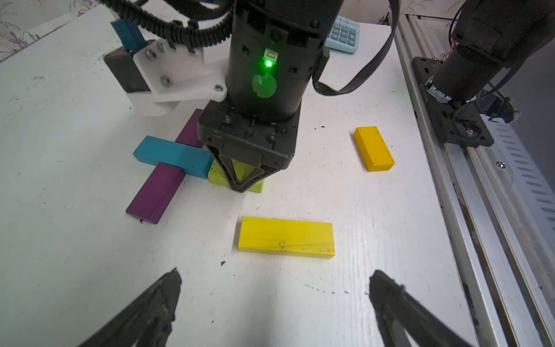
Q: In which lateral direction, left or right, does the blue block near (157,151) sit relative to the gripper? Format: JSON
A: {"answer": "left"}
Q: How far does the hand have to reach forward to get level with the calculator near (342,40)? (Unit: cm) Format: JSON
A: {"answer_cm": 38.8}
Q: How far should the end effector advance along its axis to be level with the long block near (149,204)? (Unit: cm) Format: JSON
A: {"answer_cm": 9.9}
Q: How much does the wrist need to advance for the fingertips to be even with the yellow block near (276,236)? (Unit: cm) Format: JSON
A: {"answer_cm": 7.7}
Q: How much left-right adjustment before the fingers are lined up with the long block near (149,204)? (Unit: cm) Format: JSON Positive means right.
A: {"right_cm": -12.6}
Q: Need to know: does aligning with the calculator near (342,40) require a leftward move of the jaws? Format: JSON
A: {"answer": false}
